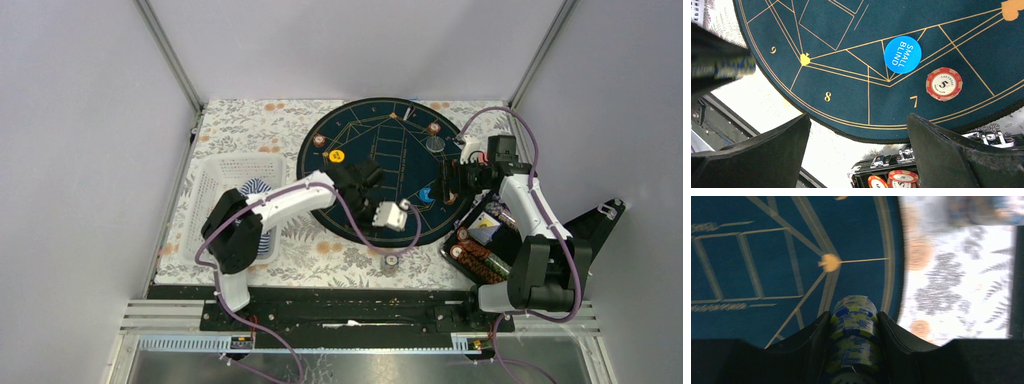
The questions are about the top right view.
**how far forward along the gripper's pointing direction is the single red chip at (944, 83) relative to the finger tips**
6.2 centimeters

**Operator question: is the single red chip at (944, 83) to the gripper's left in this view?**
nope

